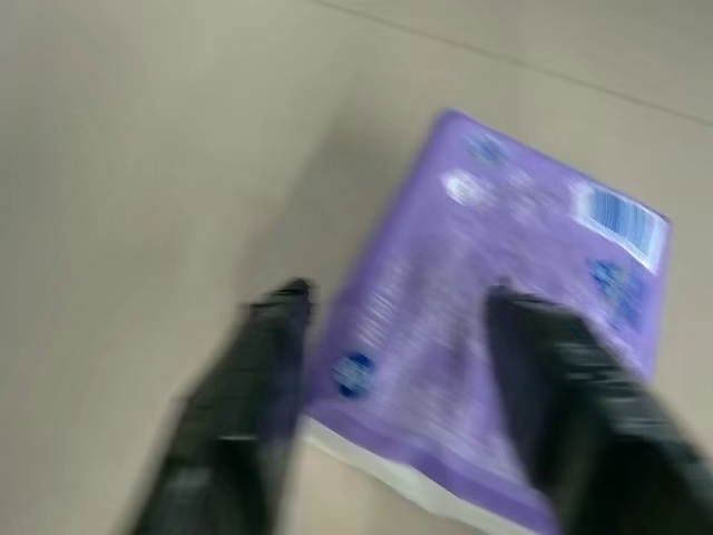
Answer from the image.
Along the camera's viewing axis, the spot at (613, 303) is 13.2 cm out.
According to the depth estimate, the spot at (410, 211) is 13.7 cm from the camera.
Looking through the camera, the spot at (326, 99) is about 19.1 cm away.
